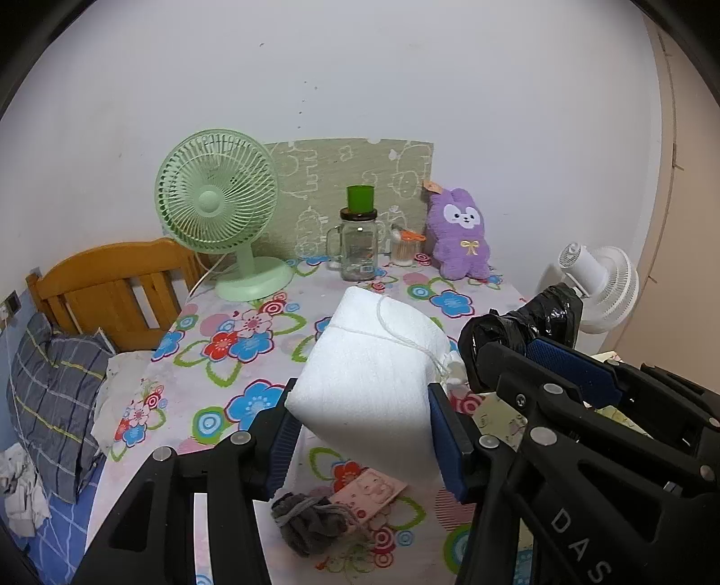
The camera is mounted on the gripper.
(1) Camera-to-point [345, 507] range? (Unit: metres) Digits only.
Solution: 0.186
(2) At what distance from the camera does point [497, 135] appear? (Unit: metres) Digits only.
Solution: 0.521
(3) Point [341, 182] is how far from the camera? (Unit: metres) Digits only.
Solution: 0.570
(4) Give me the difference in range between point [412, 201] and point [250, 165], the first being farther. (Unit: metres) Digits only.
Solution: 0.275
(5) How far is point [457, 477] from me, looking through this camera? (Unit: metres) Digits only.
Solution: 0.067
